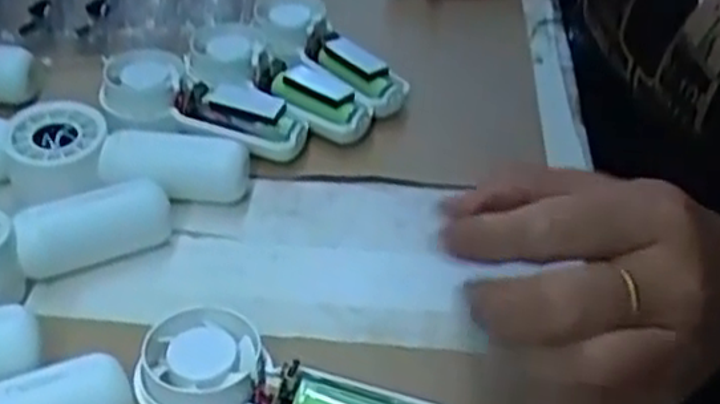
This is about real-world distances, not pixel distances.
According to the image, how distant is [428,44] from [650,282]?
290 millimetres

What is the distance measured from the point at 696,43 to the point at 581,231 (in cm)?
17.4

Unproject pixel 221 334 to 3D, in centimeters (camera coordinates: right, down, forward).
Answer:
(-4.9, 4.7, 32.1)

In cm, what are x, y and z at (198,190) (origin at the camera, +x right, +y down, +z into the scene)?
(-7.6, -0.5, 42.3)

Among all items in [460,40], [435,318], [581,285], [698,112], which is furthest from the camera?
[460,40]

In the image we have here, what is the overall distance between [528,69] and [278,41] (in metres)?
0.148

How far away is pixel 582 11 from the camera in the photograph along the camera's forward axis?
51.3 cm

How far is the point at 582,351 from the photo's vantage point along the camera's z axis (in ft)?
0.869

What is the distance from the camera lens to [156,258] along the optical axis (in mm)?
398

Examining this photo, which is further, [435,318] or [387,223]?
[387,223]

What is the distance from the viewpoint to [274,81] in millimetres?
473

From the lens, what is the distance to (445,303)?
376 millimetres

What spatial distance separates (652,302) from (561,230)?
0.114 feet

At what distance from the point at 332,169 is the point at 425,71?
0.104 meters

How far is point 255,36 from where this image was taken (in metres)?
0.497

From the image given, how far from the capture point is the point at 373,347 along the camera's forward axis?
0.356 metres

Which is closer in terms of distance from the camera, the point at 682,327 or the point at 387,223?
the point at 682,327

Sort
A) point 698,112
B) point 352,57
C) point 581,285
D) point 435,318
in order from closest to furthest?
point 581,285, point 435,318, point 698,112, point 352,57

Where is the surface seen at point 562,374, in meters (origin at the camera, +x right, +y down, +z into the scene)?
(0.060, 0.051, 0.270)

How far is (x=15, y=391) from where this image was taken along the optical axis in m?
0.291

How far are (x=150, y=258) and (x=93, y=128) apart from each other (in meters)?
0.072

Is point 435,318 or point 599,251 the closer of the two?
point 599,251

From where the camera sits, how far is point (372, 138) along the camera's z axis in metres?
0.466
